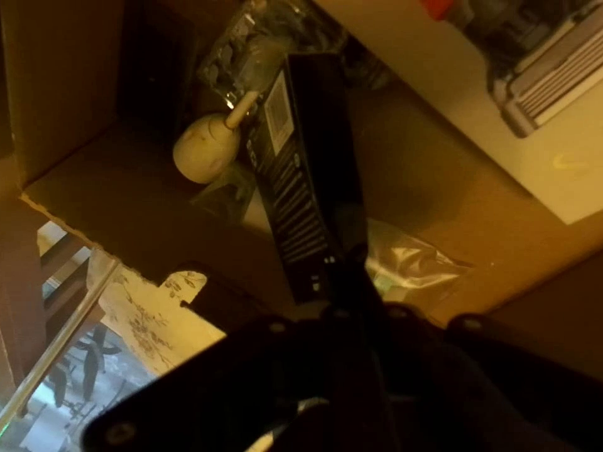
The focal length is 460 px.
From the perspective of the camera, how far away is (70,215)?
0.248 meters

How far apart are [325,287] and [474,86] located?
0.330ft

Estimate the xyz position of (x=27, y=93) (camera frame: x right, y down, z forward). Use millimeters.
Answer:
(-124, -60, 200)

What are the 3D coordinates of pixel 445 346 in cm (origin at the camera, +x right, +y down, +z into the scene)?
(3.2, 2.7, 10.6)

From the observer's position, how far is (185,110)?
0.909 ft

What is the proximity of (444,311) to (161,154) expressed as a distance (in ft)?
0.703

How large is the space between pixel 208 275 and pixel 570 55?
0.193 m

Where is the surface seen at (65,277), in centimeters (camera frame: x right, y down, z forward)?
(-28.1, 6.1, 52.8)

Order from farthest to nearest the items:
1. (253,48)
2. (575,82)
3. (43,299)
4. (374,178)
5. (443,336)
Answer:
1. (43,299)
2. (374,178)
3. (253,48)
4. (575,82)
5. (443,336)

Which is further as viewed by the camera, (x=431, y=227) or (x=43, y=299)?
(x=43, y=299)

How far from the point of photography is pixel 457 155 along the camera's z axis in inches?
9.34

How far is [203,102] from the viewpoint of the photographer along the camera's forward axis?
0.883 ft

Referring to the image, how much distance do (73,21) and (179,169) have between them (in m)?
0.111

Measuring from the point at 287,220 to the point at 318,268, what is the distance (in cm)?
2.9

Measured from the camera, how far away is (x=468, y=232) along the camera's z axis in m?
0.267

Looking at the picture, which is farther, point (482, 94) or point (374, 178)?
point (374, 178)

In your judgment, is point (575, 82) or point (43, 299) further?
point (43, 299)

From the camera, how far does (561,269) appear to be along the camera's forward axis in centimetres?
26.2

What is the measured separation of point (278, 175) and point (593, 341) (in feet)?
0.536

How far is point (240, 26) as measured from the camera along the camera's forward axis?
213mm

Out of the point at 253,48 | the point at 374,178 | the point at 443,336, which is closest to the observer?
the point at 443,336

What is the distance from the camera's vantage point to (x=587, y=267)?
0.251 m

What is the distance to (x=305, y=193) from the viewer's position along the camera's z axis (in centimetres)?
16.9
